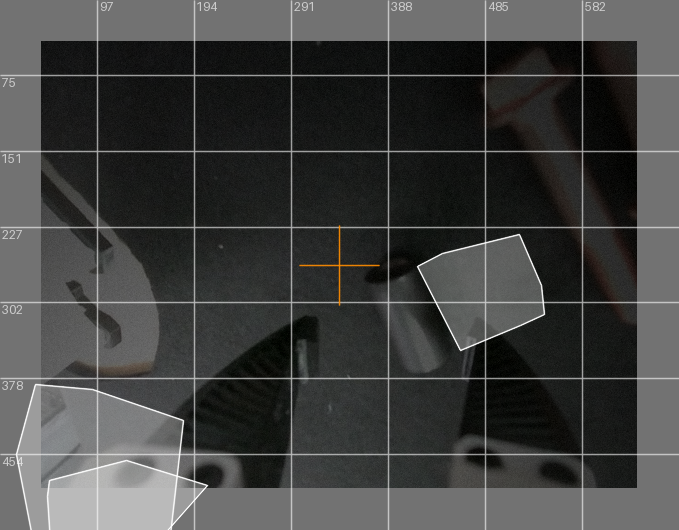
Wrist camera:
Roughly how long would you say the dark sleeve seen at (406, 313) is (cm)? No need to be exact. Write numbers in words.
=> five centimetres
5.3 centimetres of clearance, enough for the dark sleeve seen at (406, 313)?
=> yes
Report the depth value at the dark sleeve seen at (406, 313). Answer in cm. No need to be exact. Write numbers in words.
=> fifteen centimetres
